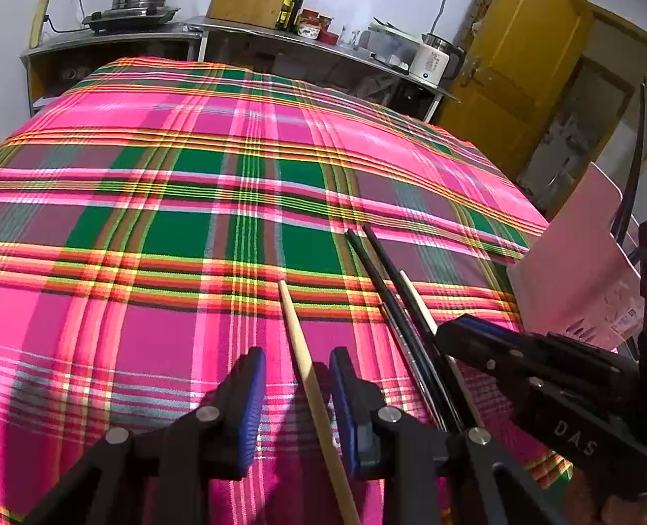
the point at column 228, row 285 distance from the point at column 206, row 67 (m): 0.427
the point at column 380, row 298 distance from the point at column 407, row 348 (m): 0.033
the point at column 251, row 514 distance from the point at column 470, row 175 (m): 0.459
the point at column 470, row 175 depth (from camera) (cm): 39.9
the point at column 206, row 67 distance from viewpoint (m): 0.382
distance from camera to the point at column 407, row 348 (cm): 15.2
